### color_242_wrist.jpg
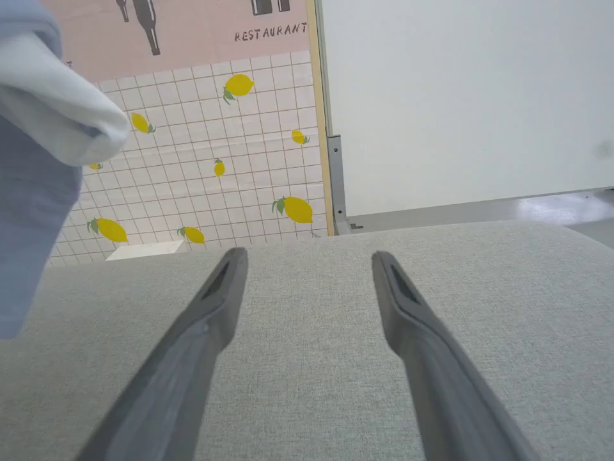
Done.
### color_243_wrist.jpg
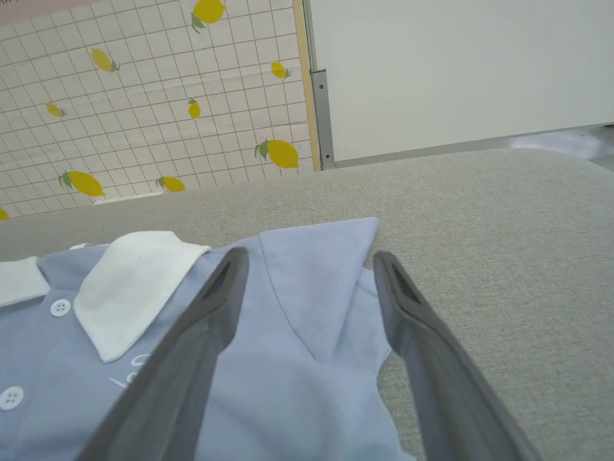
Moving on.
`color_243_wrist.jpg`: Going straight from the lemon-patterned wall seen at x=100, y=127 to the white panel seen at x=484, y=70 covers 44.1 inches.
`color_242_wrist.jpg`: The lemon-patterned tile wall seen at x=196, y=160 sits 34.3 inches from the camera.
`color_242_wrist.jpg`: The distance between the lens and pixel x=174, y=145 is 33.4 inches.
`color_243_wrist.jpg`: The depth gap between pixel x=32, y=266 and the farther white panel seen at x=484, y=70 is 28.7 inches.
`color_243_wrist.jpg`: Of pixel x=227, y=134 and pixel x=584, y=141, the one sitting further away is pixel x=584, y=141.
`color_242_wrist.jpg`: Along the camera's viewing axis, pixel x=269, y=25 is 28.7 inches out.
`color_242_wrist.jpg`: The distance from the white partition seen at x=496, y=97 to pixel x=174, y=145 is 38.5 inches.
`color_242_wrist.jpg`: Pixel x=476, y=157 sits 41.8 inches from the camera.
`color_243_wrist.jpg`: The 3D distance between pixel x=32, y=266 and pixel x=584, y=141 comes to 60.6 inches.
